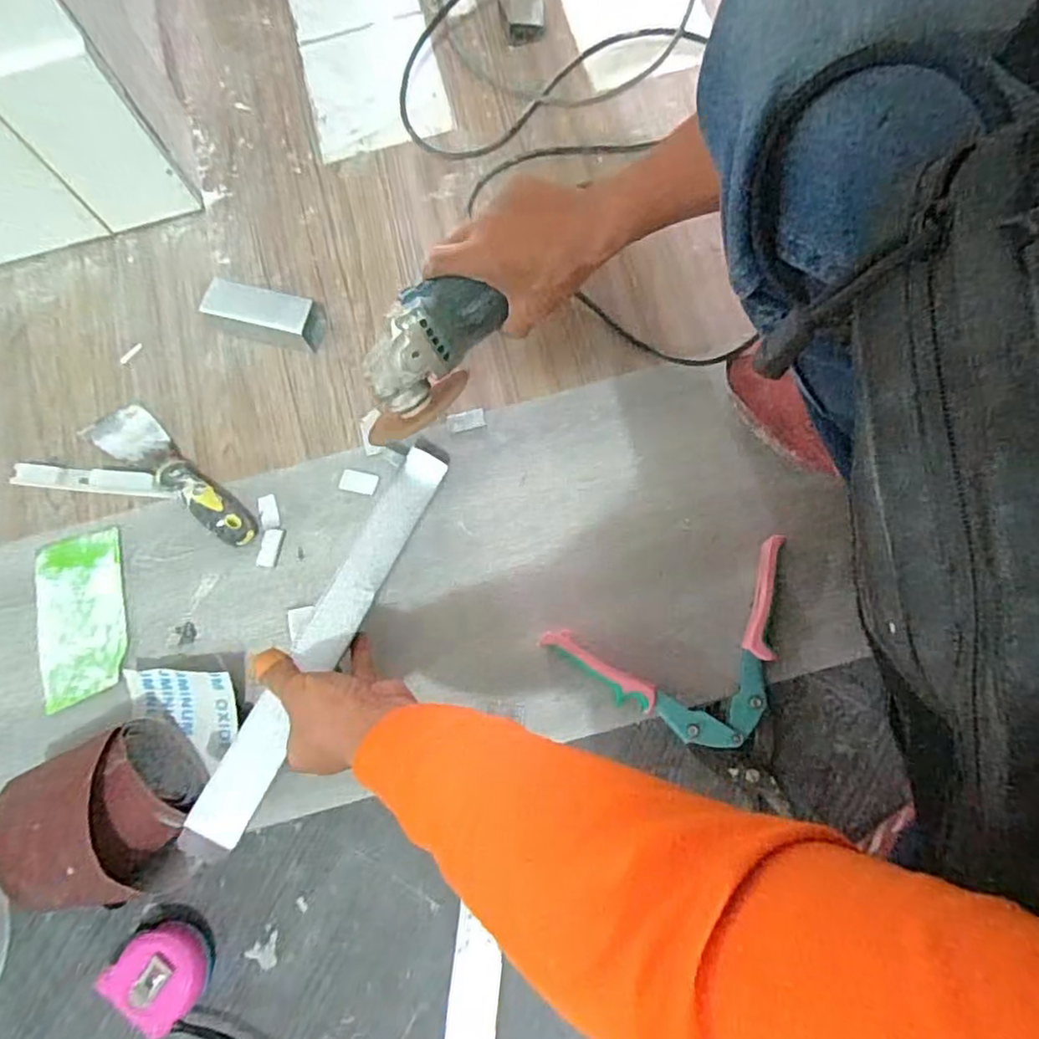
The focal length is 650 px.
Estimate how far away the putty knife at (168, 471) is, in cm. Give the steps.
Edge pixels: (103, 417), (258, 533)
Real size across the view ≈ 17.9 cm
Apparent size = √((258 - 103)² + (533 - 417)²) = 194 px
Distance from the camera = focal length × real size / apparent size = 650 × 17.9 / 194 = 60.0 cm
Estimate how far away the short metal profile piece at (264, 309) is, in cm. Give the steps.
Edge pixels: (201, 300), (315, 327)
Real size across the view ≈ 11.3 cm
Apparent size = √((315 - 201)² + (327 - 300)²) = 117 px
Distance from the camera = focal length × real size / apparent size = 650 × 11.3 / 117 = 62.8 cm
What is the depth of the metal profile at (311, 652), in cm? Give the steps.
Edge pixels: (438, 451), (197, 855)
Real size across the view ≈ 35.6 cm
Apparent size = √((438 - 197)² + (855 - 451)²) = 470 px
Distance from the camera = focal length × real size / apparent size = 650 × 35.6 / 470 = 49.2 cm
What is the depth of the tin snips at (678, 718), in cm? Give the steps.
Edge pixels: (768, 536), (768, 811)
Real size across the view ≈ 22.4 cm
Apparent size = 811 - 536 = 275 px
Distance from the camera = focal length × real size / apparent size = 650 × 22.4 / 275 = 52.9 cm
